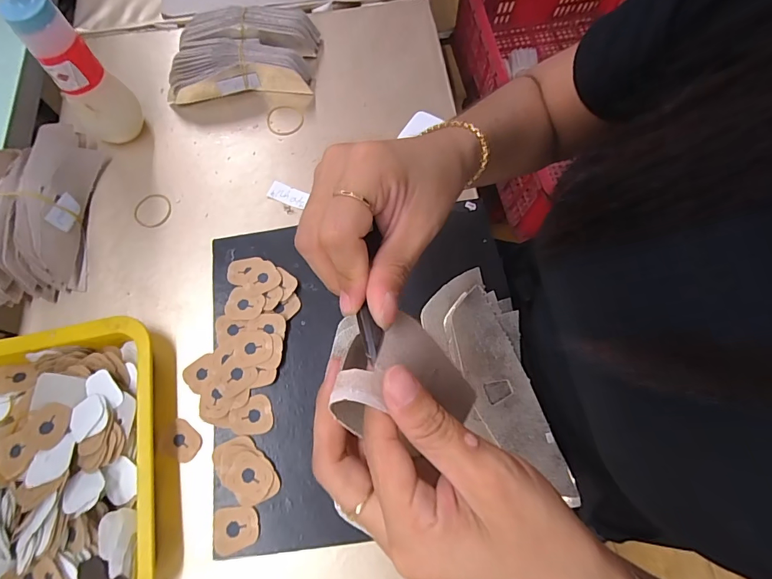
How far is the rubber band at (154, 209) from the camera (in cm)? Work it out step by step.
Edges: (133, 211), (171, 211)
Actual size ≈ 4.7 cm
Size in pixels = 171 − 133 = 38 px
Focal length ≈ 410 px
Depth = focal length × actual size / size in pixels = 410 × 4.7 / 38 = 50.7 cm
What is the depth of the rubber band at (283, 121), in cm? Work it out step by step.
Edges: (266, 120), (304, 120)
Actual size ≈ 5.1 cm
Size in pixels = 304 − 266 = 38 px
Depth = focal length × actual size / size in pixels = 410 × 5.1 / 38 = 55.0 cm
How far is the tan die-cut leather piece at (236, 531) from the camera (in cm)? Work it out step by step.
Edges: (234, 506), (234, 555)
Actual size ≈ 4.2 cm
Size in pixels = 555 − 506 = 49 px
Depth = focal length × actual size / size in pixels = 410 × 4.2 / 49 = 35.1 cm
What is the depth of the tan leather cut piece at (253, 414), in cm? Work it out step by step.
Edges: (229, 416), (273, 416)
Actual size ≈ 4.2 cm
Size in pixels = 273 − 229 = 44 px
Depth = focal length × actual size / size in pixels = 410 × 4.2 / 44 = 39.1 cm
